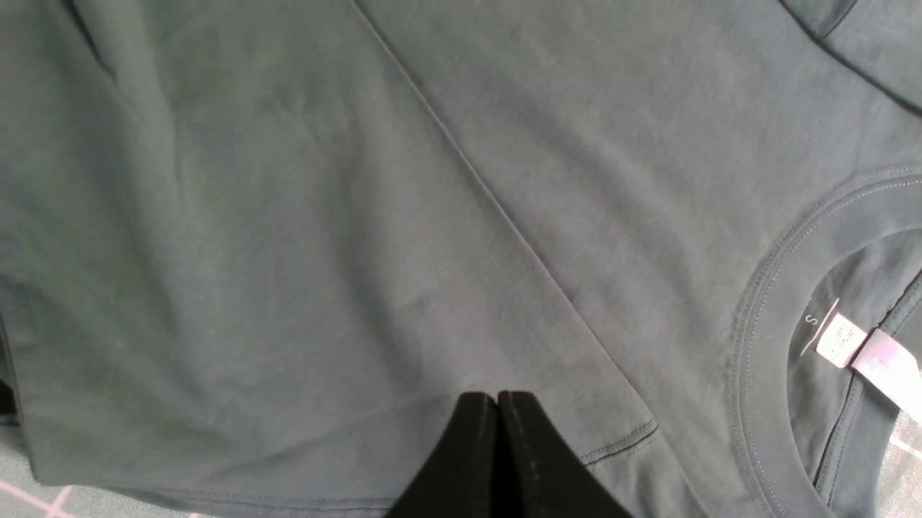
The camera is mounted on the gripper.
Query: What's the minimum gripper opening that fits around the white neck label?
Result: 1.8 cm.
Query: Compute the depth of the white neck label in camera coordinates.
Result: 29.5 cm.
